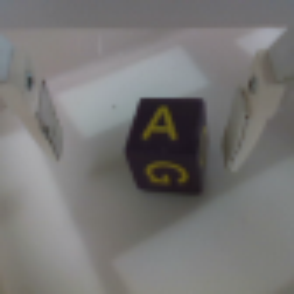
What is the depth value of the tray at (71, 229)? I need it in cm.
16.2 cm or so.
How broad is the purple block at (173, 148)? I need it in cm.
I'd put it at 3.0 cm.
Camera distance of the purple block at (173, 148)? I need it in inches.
Looks like 5.5 in.
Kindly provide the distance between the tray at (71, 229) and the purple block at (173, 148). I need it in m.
roughly 0.060 m
